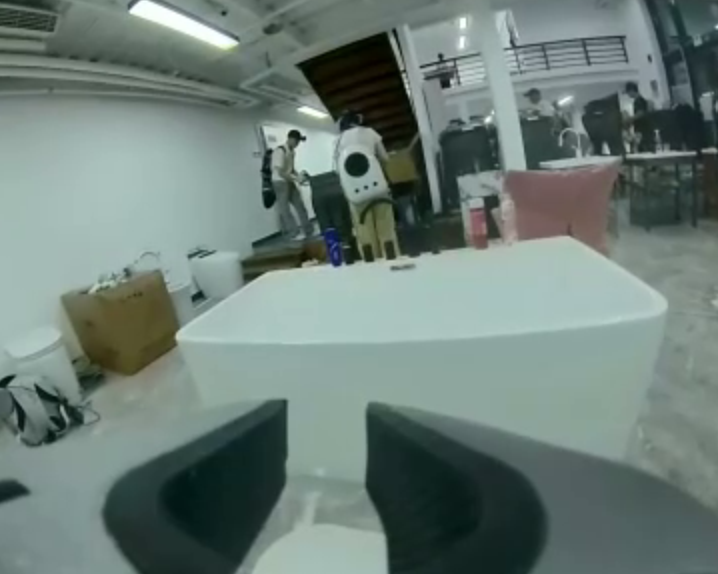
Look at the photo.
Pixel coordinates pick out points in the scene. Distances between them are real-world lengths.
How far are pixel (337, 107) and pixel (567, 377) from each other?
15.0 feet
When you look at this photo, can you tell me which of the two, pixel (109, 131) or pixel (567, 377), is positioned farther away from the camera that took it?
Pixel (109, 131)
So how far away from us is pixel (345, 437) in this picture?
2.8 feet
